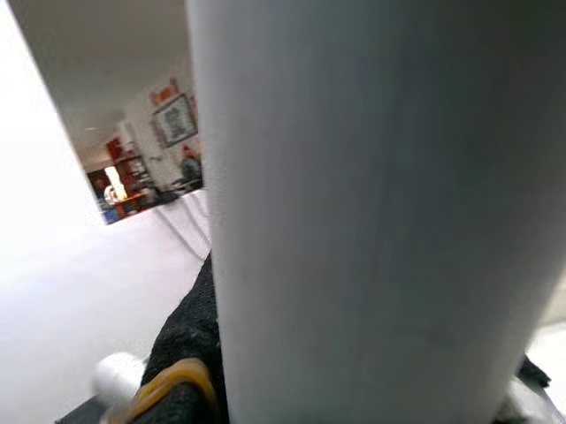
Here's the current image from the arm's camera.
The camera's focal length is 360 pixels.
Question: What's the depth of the spot at (325, 66) in this frame? (in centimeters) A rough figure will do.
Answer: 5 cm

Question: How far from the camera would you say the leg at (372, 222) is? (in centimeters) A rough figure will do.
Answer: 5 cm

Question: How far does the spot at (409, 23) lie from the point of view of this shot? (in centimeters) A rough figure will do.
Answer: 5 cm

Question: Not the pixel distance, the real one: how far is the spot at (530, 105) from the leg at (372, 222)? (in centimeters) A rough figure will do.
Answer: 3 cm

Question: Tell me the distance from the camera to the spot at (240, 257). (in centimeters) A rough figure will do.
Answer: 6 cm

Question: Depth estimate for the spot at (282, 172), please. (in centimeters) A rough figure will do.
Answer: 5 cm

